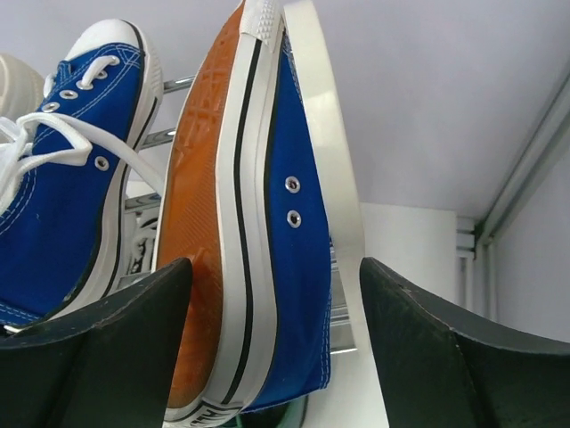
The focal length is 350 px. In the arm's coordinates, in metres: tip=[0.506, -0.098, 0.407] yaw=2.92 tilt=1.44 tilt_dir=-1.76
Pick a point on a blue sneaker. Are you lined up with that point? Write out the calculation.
Blue sneaker: at (68, 156)
Spot straight below the gripper: (276, 264)
Error right in the picture ≈ -0.103 m
Error up in the picture ≈ 0.057 m
Picture right, in the arm's axes = (cos(yaw), sin(yaw)) = (cos(2.92), sin(2.92)) = (-0.976, 0.220)
Picture up, in the arm's axes = (-sin(yaw), cos(yaw)) = (-0.220, -0.976)
Move = error right * picture right + error up * picture up = -0.103 * (-0.976, 0.220) + 0.057 * (-0.220, -0.976) = (0.088, -0.078) m
Target = tip + move = (0.506, -0.098) + (0.088, -0.078) = (0.594, -0.176) m
Length of the move = sqrt(0.088^2 + (-0.078)^2) = 0.118 m
Lined up (within 0.02 m)? 0.118 >= 0.02, so no
